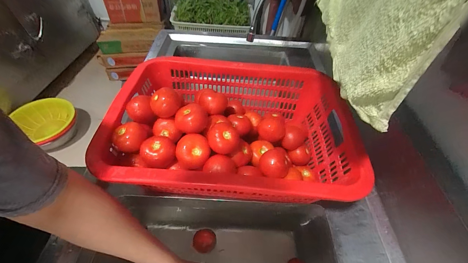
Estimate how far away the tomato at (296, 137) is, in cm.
53.6
